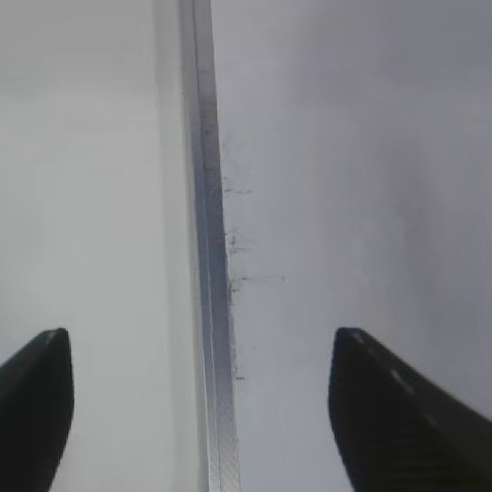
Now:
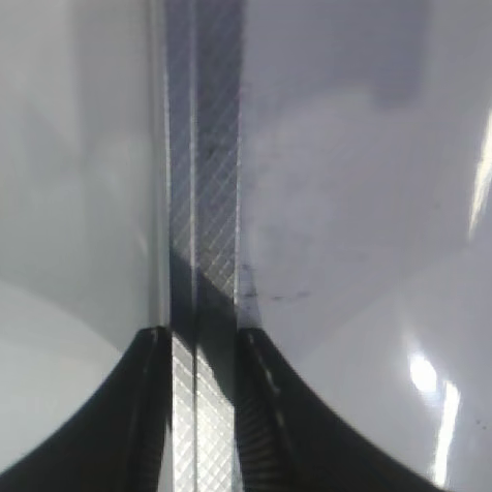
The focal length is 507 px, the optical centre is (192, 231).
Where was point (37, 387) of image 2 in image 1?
[138, 237]
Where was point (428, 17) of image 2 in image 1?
[284, 87]
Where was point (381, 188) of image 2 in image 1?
[278, 149]
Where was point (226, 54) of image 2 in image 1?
[210, 100]
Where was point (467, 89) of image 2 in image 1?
[306, 112]
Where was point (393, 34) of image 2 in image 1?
[271, 93]
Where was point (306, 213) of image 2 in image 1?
[247, 158]
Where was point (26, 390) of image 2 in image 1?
[133, 238]
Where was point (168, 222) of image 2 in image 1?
[192, 160]
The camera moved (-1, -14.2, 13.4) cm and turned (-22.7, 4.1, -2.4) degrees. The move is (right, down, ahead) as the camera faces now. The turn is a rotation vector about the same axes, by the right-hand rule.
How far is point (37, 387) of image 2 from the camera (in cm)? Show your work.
In image 1: (138, 237)
Lens distortion: small
Corrected for the turn = (138, 237) rotated by (22.7, -4.1, 2.4) degrees = (99, 21)
Shift in y = 21 - 387 = -366 px
Pixels from centre = 21 - 231 = -210 px
Depth = (focal length · move down - pixels from centre · move ahead) / shift = (507 · (-14.2) - (-210) · 13.4) / (-366) = (-7199.4 - (-2814)) / (-366) = -4385.4 / (-366) = 12.0 cm
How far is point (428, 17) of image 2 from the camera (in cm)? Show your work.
In image 1: (284, 87)
Lens distortion: small
Corrected for the turn = (284, 87) rotated by (22.7, -4.1, 2.4) degrees = (275, -165)
Shift in y = -165 - 17 = -182 px
Pixels from centre = -165 - 231 = -396 px
Depth = (focal length · move down - pixels from centre · move ahead) / shift = (507 · (-14.2) - (-396) · 13.4) / (-182) = (-7199.4 - (-5306.4)) / (-182) = -1893 / (-182) = 10.4 cm
